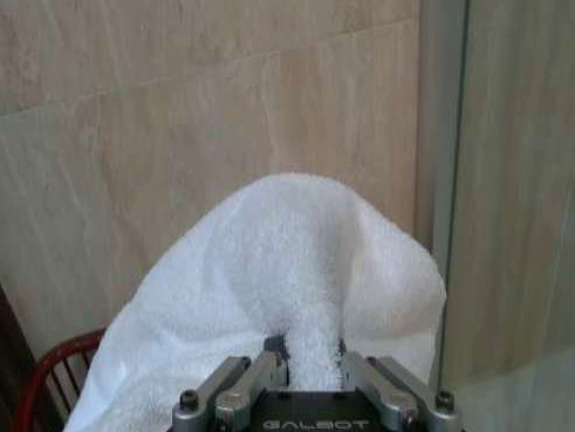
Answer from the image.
> I'd like the distance from the camera to the spot at pixel (525, 286).
Approximately 54.7 cm
> What's the z-distance of the spot at pixel (286, 374) from the camera?
Approximately 17.5 cm
> Where along the depth axis is the spot at pixel (361, 152), counting from the camera?
Approximately 45.7 cm
> Estimate how far from the lens the spot at pixel (491, 309) is.
Approximately 56.8 cm
